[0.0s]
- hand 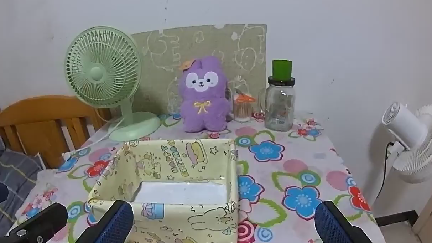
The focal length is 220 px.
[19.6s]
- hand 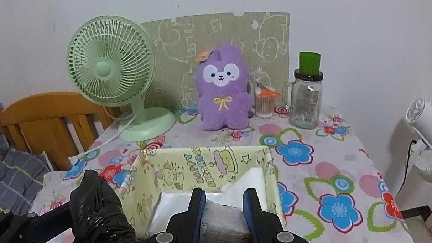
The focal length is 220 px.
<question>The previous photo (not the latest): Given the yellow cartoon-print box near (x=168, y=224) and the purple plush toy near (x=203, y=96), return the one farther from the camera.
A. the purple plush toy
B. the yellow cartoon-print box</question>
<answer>A</answer>
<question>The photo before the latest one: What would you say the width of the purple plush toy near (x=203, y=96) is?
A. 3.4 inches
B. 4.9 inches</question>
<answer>B</answer>
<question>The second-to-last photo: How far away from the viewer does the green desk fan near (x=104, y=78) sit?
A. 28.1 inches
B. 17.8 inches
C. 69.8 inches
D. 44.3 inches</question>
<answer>B</answer>
